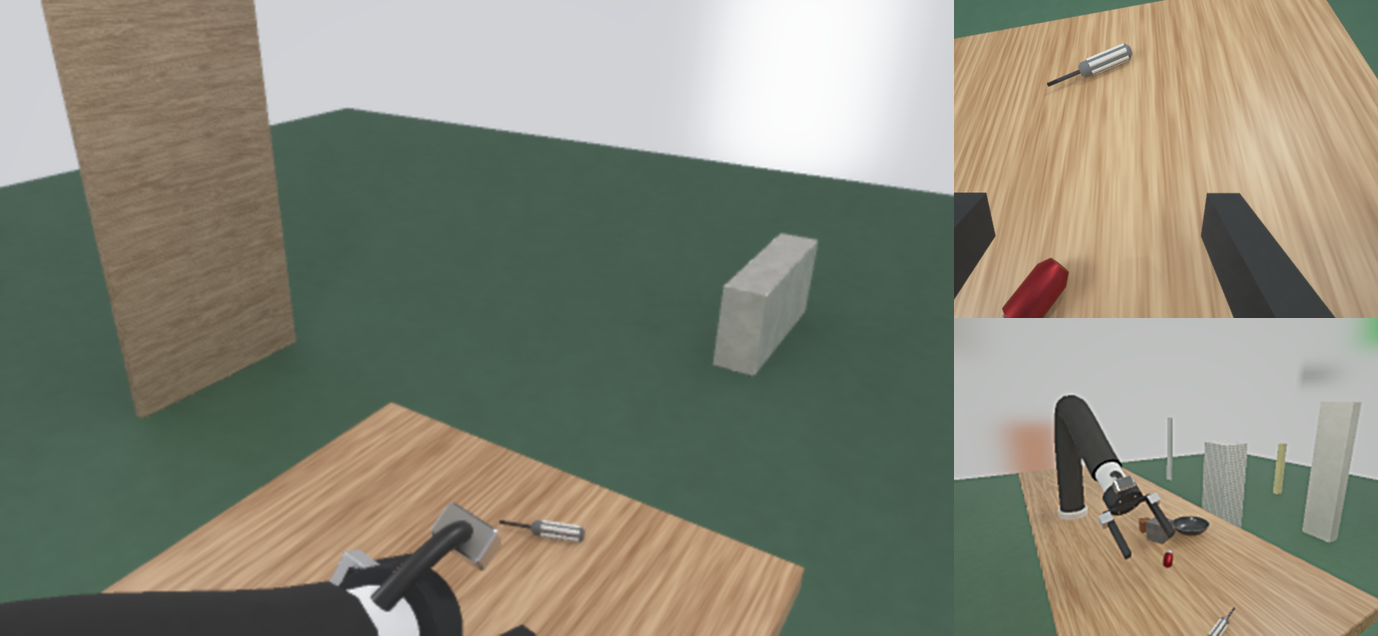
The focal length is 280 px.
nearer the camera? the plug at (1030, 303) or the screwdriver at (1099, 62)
The plug.

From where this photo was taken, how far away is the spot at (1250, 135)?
20.9 centimeters.

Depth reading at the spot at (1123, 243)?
17.4 centimeters.

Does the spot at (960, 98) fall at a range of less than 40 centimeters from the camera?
Yes.

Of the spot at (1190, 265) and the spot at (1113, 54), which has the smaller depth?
The spot at (1190, 265).

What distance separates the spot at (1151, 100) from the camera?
23.4 centimeters.

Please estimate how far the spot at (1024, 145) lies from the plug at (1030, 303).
12.8 centimeters.

